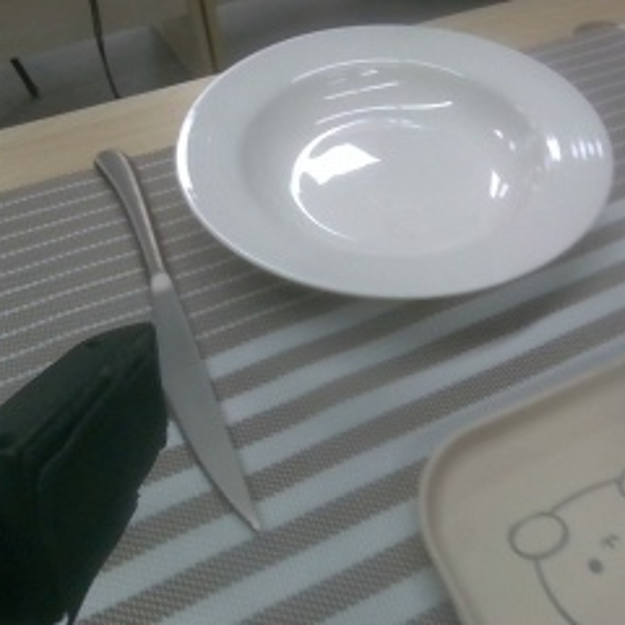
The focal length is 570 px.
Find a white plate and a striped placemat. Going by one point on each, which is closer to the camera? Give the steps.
White plate: at (394, 152), depth: about 31.1 cm
Striped placemat: at (352, 378), depth: about 23.1 cm
Compare the depths: 23.1 < 31.1
Closer: striped placemat
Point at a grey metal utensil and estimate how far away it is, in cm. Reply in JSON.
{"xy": [186, 386], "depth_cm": 22.8}
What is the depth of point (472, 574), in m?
0.18
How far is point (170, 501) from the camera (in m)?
0.20
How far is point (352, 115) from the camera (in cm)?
32.6
